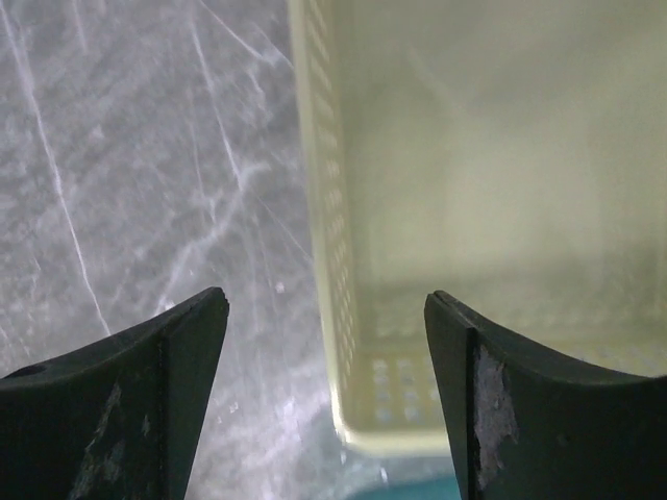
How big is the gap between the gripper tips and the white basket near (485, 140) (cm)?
Approx. 15.0 cm.
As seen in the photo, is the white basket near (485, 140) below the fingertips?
No.
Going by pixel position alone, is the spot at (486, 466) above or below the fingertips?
Below.
